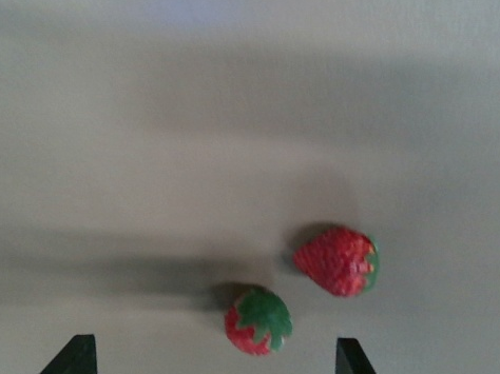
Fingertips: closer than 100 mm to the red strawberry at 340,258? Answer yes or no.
yes
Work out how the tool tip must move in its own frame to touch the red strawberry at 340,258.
52 mm to the right, 31 mm up, 19 mm forward
